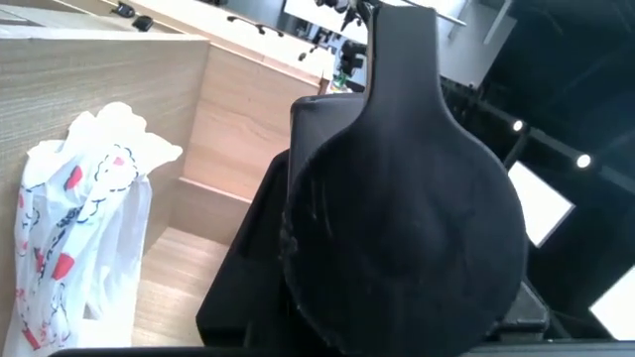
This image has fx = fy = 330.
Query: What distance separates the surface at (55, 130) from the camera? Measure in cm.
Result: Roughly 32.7 centimetres
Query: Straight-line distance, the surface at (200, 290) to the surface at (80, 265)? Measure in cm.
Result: Roughly 39.2 centimetres
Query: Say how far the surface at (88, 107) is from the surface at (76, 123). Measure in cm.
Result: Roughly 3.6 centimetres
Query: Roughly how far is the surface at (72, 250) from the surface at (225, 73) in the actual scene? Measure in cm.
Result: Roughly 48.6 centimetres
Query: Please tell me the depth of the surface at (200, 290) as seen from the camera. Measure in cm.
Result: Roughly 69.7 centimetres
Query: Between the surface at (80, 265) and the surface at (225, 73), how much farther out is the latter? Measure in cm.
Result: Roughly 36.5 centimetres
